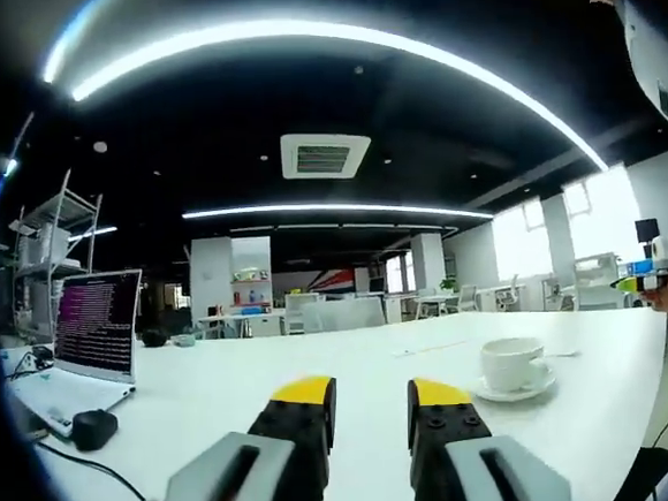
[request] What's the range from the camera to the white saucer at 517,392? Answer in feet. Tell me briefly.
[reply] Its depth is about 0.7 ft.
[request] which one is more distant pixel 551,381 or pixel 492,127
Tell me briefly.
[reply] I'd go with pixel 492,127.
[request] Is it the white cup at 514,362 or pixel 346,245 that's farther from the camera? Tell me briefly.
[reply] Pixel 346,245 sits farther back.
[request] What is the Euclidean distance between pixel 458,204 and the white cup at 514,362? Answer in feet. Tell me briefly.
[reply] 16.1 ft or so.
